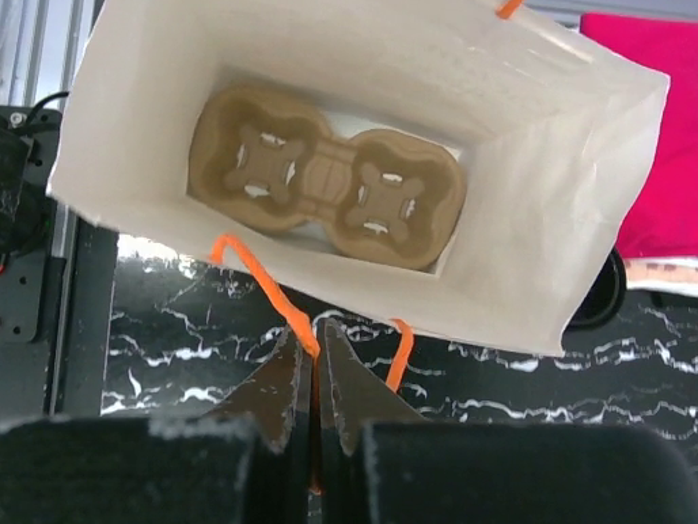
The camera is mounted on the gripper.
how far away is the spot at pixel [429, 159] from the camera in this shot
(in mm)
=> That's 396 mm.
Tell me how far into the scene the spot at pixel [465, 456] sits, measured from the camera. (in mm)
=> Estimated at 33 mm.
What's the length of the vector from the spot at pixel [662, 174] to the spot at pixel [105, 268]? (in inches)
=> I get 19.3 in.
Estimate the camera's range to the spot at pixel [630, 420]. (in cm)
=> Somewhere near 49.3 cm.
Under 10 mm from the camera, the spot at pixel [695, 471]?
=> No.
